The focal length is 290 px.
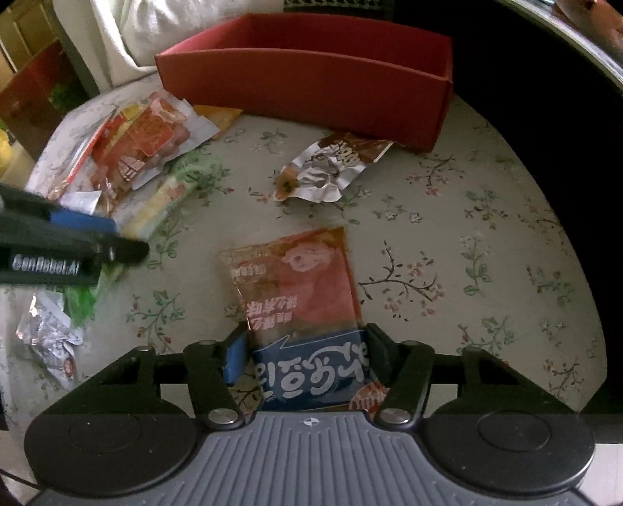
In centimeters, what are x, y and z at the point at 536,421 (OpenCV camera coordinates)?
(5.0, 3.5, 4.3)

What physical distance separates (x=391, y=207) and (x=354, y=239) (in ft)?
0.124

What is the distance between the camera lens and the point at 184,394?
0.136 meters

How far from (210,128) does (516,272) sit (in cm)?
27.5

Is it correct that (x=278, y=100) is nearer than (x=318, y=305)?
No

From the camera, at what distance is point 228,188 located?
0.670ft

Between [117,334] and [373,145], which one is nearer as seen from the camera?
[117,334]

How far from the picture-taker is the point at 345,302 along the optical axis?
0.417 feet

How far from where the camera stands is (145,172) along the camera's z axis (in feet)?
0.662

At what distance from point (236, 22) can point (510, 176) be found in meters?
0.374

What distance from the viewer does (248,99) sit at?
0.749 feet

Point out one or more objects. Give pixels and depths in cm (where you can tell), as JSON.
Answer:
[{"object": "open red box", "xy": [312, 90], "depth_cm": 19.9}, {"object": "large red sausage packet", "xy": [144, 144], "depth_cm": 19.9}, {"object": "crumpled silver packet", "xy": [51, 335]}, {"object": "red-and-blue snack packet", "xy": [304, 280], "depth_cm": 13.4}, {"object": "silver-and-brown wrapper", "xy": [331, 167], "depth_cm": 18.2}]

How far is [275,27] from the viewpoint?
0.297 meters

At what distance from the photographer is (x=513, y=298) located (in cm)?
16.2

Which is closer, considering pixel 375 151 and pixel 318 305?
pixel 318 305

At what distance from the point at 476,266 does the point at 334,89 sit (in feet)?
0.538

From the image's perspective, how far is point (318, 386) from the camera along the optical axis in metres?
0.114

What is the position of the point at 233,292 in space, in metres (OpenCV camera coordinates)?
(-0.047, 0.018, 0.170)
